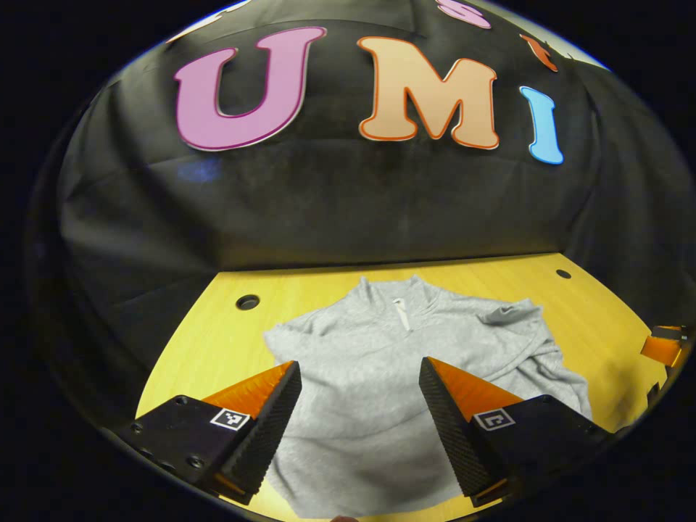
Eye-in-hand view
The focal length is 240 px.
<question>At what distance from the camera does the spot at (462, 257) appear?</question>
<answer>21.1 inches</answer>
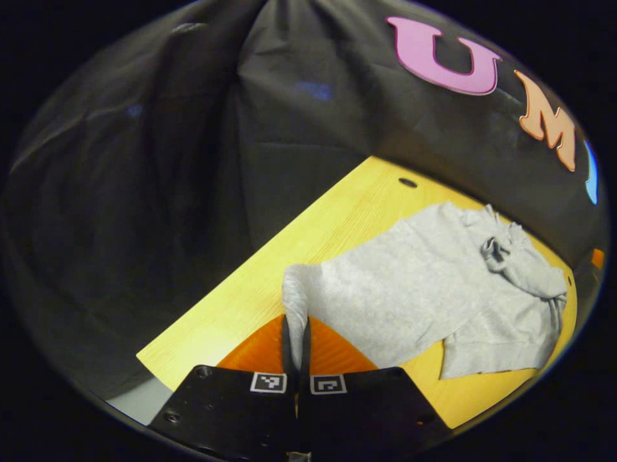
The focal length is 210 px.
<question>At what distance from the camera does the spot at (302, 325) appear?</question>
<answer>5.0 inches</answer>
